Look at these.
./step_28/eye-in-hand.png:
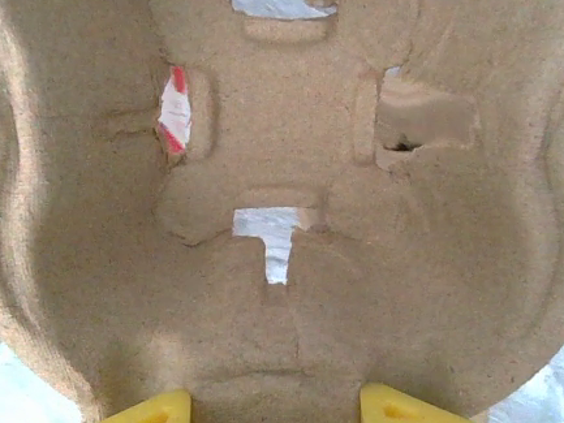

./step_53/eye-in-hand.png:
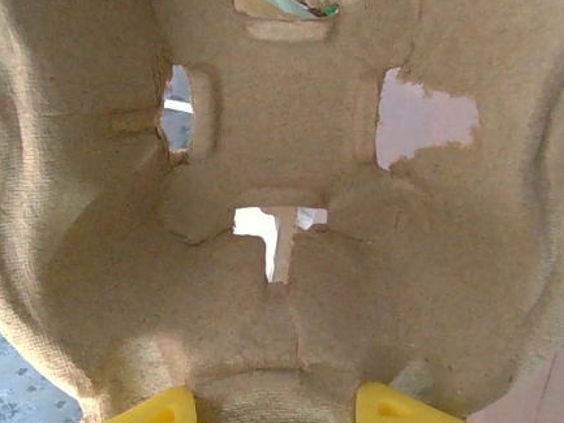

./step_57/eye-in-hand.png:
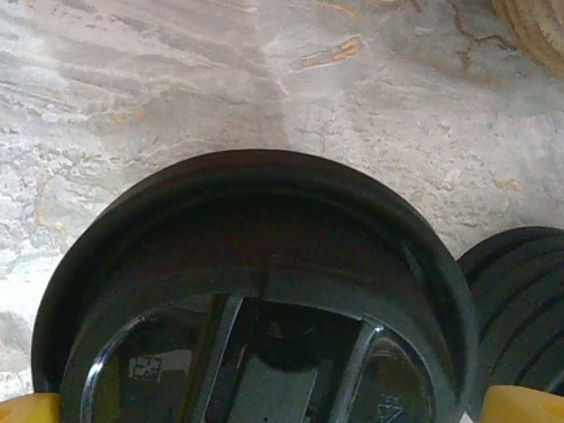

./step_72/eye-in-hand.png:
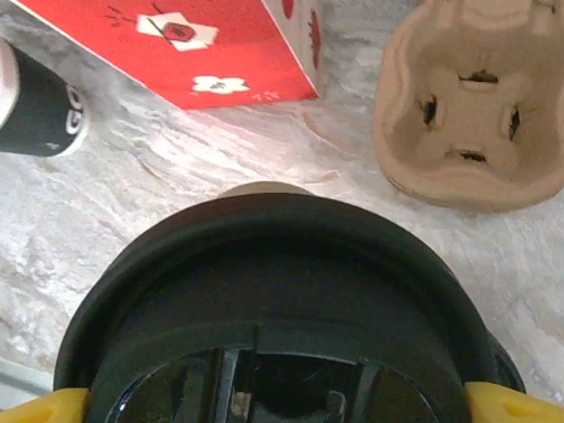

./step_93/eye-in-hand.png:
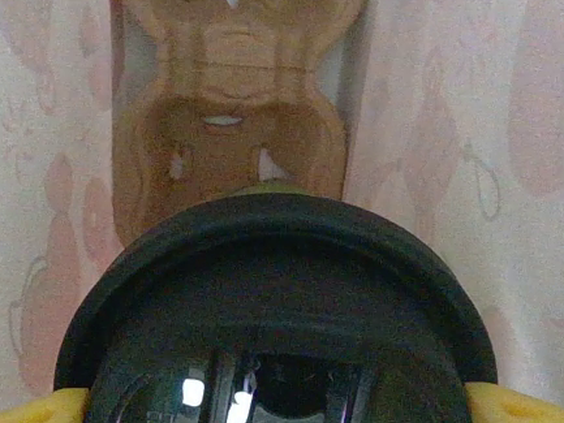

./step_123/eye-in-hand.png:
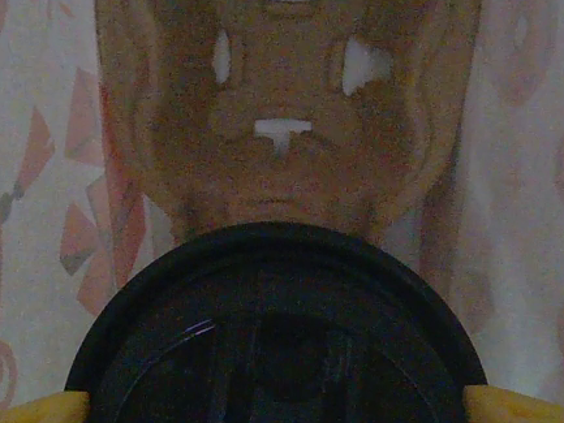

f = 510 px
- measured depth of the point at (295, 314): 8.0 centimetres
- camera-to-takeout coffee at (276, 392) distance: 8.2 centimetres
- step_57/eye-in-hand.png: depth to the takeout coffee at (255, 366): 8.2 centimetres
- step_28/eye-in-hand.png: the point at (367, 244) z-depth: 10.3 centimetres
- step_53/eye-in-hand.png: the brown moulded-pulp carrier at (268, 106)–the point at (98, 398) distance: 6.5 centimetres
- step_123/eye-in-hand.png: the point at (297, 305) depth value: 8.0 centimetres
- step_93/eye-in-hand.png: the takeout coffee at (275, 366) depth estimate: 7.8 centimetres
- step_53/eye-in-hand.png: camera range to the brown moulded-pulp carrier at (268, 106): 10.5 centimetres
